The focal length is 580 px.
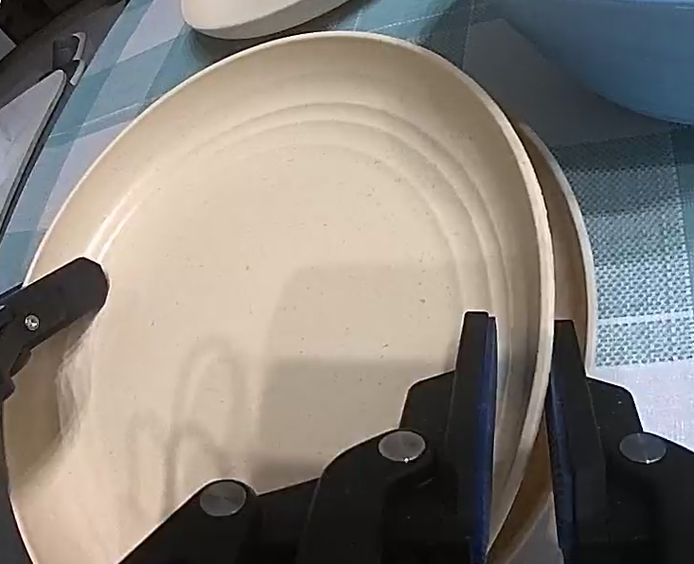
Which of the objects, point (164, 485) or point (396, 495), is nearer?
point (396, 495)

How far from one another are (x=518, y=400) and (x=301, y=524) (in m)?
0.06

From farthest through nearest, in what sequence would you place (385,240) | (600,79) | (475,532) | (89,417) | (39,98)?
1. (39,98)
2. (89,417)
3. (385,240)
4. (600,79)
5. (475,532)

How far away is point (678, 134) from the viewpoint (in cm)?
16.0

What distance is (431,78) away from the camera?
15.1 centimetres

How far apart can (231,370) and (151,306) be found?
0.04 metres

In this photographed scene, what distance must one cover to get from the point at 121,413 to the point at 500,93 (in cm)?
18.2

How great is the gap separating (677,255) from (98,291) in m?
0.20

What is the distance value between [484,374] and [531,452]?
0.02 m

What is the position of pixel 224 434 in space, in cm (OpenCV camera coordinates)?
(-3.9, 4.6, 17.2)

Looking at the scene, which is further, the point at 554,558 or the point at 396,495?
the point at 554,558

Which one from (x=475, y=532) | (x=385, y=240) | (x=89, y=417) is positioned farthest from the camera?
(x=89, y=417)

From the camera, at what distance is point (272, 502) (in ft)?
0.27

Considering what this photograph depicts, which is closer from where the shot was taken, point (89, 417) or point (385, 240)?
point (385, 240)

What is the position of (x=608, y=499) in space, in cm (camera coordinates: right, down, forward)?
(3.3, 3.1, 6.9)

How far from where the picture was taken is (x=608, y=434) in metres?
0.08

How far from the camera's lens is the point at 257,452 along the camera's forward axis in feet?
0.53

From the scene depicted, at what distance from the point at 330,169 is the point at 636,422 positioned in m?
0.12

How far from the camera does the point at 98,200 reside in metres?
0.21

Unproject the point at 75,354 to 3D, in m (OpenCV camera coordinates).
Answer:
(-0.104, 0.030, 0.203)

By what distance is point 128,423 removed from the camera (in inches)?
7.51

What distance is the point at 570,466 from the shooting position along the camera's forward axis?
75mm

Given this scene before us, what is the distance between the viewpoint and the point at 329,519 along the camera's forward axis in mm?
71
